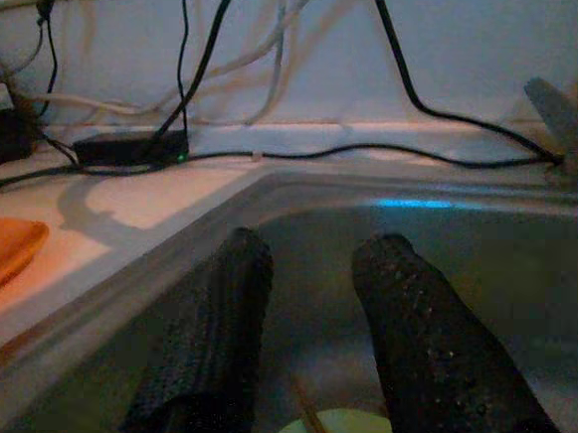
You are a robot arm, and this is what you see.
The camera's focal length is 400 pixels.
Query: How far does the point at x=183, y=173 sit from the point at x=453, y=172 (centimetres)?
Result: 27.0 centimetres.
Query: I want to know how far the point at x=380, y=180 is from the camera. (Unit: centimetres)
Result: 34.9 centimetres.
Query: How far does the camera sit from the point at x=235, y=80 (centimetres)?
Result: 43.0 centimetres.
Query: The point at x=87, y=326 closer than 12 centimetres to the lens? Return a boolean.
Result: False
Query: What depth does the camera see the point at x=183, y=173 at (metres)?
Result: 0.430 metres.
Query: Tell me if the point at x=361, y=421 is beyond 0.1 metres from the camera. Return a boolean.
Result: True
